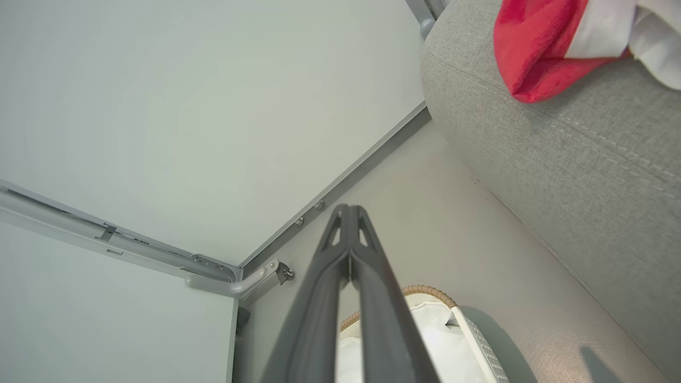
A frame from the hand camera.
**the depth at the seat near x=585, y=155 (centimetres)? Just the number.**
17.5

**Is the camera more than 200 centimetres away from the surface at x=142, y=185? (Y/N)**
N

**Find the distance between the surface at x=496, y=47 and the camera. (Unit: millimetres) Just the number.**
194

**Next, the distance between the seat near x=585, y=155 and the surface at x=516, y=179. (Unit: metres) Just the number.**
0.083

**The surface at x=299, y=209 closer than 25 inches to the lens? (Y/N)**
N

